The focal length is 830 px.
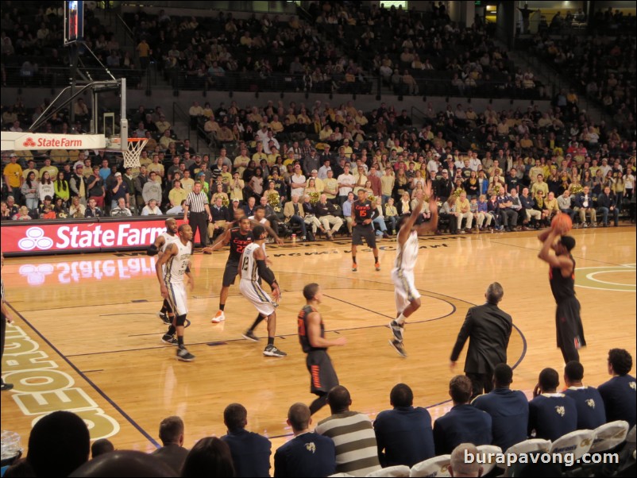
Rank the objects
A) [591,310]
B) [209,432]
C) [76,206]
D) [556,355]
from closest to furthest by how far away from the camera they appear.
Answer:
[209,432] → [556,355] → [591,310] → [76,206]

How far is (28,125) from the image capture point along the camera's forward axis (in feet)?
74.5

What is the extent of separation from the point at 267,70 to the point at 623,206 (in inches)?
507

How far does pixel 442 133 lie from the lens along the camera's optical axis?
94.8 feet

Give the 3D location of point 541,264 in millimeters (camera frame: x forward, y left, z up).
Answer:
(18266, -4929, -554)

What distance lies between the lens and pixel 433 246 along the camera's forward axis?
2123cm

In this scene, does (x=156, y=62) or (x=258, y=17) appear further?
(x=258, y=17)

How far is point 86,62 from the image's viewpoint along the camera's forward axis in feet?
83.7

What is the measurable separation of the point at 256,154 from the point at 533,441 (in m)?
18.5

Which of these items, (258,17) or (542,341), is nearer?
(542,341)

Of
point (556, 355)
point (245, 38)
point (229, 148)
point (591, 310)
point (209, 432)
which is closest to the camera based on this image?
point (209, 432)

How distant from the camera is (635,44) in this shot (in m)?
38.7

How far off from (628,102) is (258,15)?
1608cm

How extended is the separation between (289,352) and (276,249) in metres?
9.36

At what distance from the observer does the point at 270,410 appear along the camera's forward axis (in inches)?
340

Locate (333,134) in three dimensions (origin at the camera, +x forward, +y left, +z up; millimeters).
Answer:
(26844, -504, 3396)

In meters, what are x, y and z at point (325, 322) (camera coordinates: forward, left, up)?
(12.46, -0.10, -1.26)

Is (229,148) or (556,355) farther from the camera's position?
(229,148)

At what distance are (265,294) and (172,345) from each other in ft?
4.93

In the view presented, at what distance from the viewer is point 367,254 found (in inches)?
778

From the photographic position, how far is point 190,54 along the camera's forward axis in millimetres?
27922

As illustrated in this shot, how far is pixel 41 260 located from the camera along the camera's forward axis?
18.2 metres

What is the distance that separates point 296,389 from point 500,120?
23.7m
